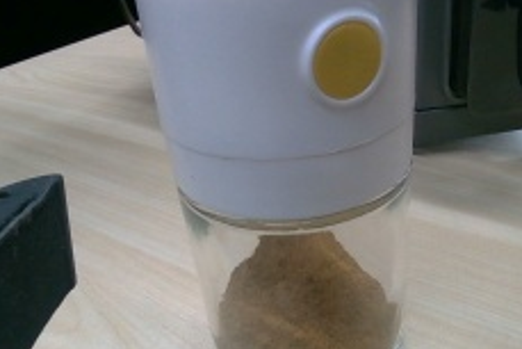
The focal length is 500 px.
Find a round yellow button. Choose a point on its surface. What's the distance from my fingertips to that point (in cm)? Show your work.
Where the fingertips would meet: pixel (300, 195), depth ≈ 11.2 cm
Round yellow button: pixel (347, 58), depth ≈ 8.9 cm
Forward = object depth − fingertip depth = 8.9 − 11.2 = -2.3 cm
Right of the fingertips ≈ 0.7 cm
Down from the fingertips ≈ -2.6 cm
Total distance = √(forward² + right² + down²) = √((-2.3)² + 0.7² + (-2.6)²) = 3.5 cm
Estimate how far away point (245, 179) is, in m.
0.101
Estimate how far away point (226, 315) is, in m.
0.130
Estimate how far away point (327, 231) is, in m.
0.107
